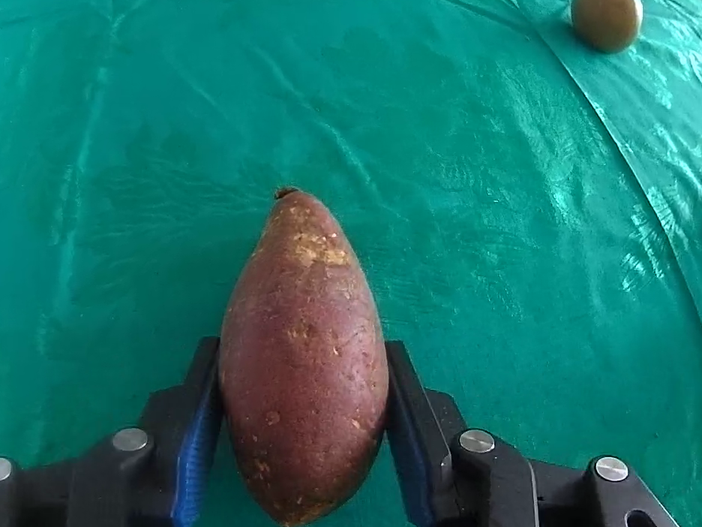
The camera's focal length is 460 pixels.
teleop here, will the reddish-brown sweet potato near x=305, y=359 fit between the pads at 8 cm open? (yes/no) Yes
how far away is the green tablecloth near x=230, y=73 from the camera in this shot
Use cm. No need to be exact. 19 cm
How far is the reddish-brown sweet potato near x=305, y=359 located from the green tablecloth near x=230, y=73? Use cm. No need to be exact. 15 cm
